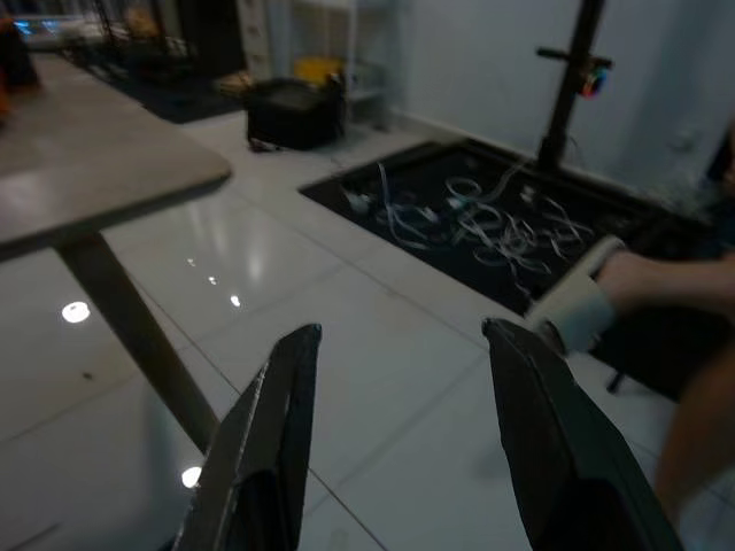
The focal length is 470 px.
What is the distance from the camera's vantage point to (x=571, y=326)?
68.9cm

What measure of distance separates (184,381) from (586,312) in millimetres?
579

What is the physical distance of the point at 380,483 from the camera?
0.934 m

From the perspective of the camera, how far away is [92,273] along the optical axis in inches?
20.00

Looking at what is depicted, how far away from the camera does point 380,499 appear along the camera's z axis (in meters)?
0.907

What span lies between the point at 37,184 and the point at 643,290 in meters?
0.760

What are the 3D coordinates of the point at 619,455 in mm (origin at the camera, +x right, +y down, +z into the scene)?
(38, 28, 69)

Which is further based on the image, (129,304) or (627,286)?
(627,286)

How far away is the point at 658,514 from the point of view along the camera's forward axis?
62mm

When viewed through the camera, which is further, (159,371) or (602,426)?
(159,371)

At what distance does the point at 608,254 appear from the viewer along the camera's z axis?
74.1cm

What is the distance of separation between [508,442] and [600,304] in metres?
0.669

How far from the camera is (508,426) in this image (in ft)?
0.306

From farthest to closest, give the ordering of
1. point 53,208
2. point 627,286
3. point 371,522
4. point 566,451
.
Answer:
1. point 371,522
2. point 627,286
3. point 53,208
4. point 566,451

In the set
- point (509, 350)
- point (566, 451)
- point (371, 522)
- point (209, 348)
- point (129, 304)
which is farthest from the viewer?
point (209, 348)

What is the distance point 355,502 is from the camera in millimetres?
903

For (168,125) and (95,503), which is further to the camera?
(95,503)

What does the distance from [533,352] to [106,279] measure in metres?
0.537

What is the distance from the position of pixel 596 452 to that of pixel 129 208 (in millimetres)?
420

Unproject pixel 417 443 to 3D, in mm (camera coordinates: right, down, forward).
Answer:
(113, 376, 1007)

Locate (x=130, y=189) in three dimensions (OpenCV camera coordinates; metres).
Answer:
(-0.213, -0.071, 0.428)

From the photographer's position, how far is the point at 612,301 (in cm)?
68.3

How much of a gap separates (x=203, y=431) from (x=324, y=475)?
350 millimetres
